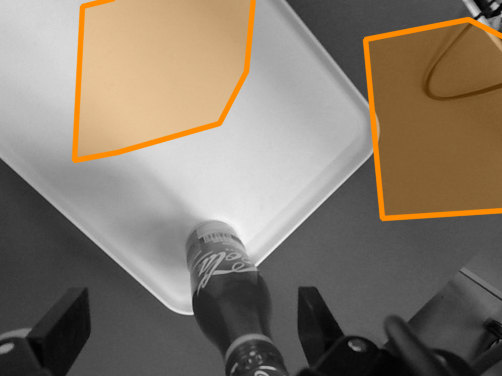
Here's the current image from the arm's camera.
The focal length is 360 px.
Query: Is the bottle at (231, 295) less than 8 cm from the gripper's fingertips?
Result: yes
